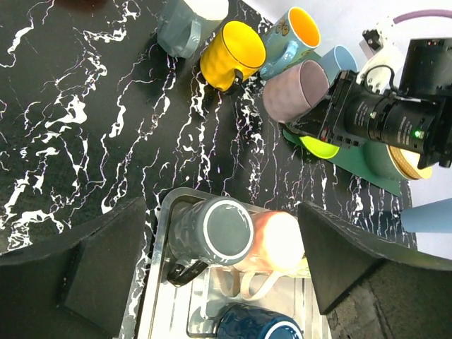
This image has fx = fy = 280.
> To grasp the yellow mug at x=236, y=54, what opening width is needed?
11.4 centimeters
> How far away from the viewer does the metal tray sit?
36.5 centimeters
> The blue mug at x=292, y=38 is how far from the camera?
47.9 centimeters
